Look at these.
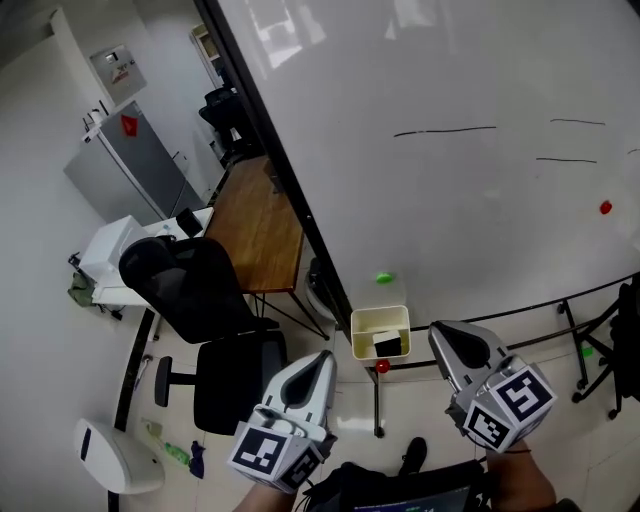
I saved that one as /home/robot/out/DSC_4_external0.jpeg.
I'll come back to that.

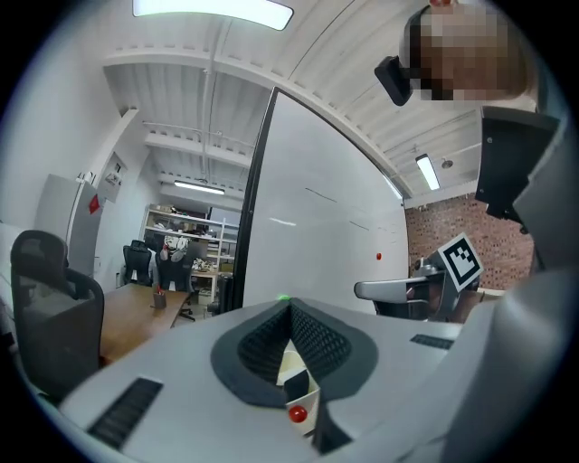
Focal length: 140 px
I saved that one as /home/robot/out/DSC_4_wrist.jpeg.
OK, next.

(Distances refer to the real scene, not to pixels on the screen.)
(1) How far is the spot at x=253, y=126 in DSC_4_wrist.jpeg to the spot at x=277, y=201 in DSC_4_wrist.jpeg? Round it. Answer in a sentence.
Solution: The straight-line distance between the spot at x=253, y=126 in DSC_4_wrist.jpeg and the spot at x=277, y=201 in DSC_4_wrist.jpeg is 237 centimeters.
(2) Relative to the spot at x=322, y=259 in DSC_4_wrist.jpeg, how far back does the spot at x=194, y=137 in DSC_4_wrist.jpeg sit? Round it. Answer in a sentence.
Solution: The additional distance from the camera to the spot at x=194, y=137 in DSC_4_wrist.jpeg, beyond the spot at x=322, y=259 in DSC_4_wrist.jpeg, is 165 centimeters.
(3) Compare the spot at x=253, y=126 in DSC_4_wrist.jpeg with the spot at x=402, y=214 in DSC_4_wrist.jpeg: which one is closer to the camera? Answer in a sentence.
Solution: For the spot at x=253, y=126 in DSC_4_wrist.jpeg versus the spot at x=402, y=214 in DSC_4_wrist.jpeg, closer to the camera is the spot at x=402, y=214 in DSC_4_wrist.jpeg.
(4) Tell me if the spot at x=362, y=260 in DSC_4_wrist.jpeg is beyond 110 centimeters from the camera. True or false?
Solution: false
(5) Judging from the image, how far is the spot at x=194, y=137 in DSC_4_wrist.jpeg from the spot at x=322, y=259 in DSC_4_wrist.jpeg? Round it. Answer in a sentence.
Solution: As the crow flies, the spot at x=194, y=137 in DSC_4_wrist.jpeg to the spot at x=322, y=259 in DSC_4_wrist.jpeg is 317 centimeters.
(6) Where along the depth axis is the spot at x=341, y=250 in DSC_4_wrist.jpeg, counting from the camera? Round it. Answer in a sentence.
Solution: The z-distance from the camera to the spot at x=341, y=250 in DSC_4_wrist.jpeg is 41 centimeters.
